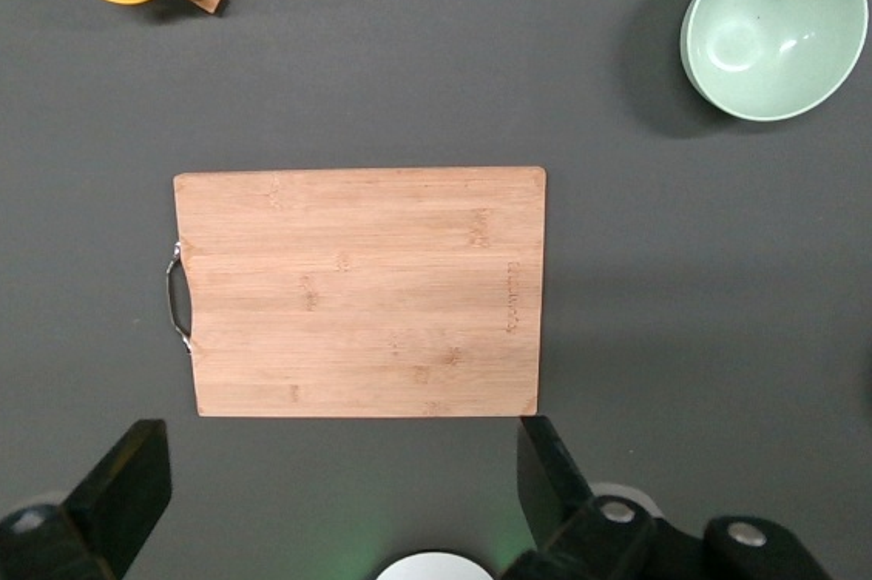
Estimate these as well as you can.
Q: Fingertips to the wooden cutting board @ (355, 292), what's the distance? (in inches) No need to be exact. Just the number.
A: 15
